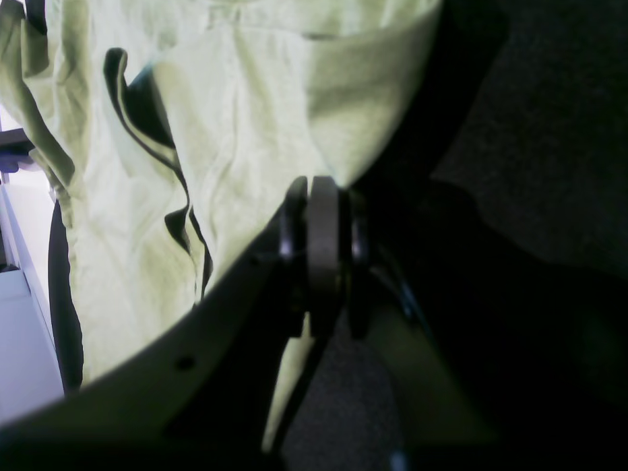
[request] Find the depth of the point at <466, 180>. (in mm)
[reply] 93
[request] Find the depth of the point at <573, 214>. (in mm)
[reply] 76
[request] Find the depth of the point at <193, 334>. (in mm)
[reply] 65
